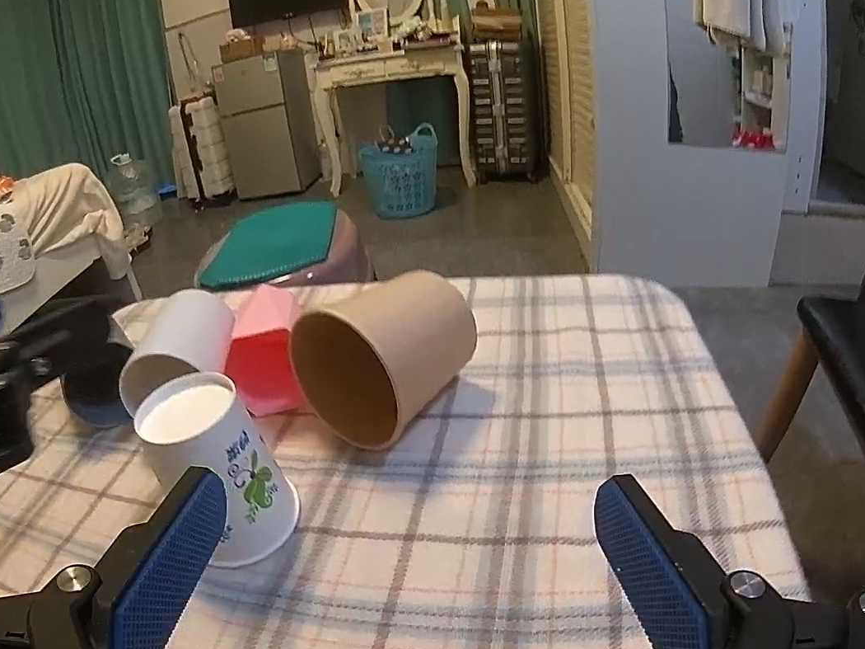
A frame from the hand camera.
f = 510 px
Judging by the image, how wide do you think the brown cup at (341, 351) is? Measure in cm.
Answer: 7.7 centimeters
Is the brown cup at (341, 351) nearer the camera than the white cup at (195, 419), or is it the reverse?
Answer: the white cup
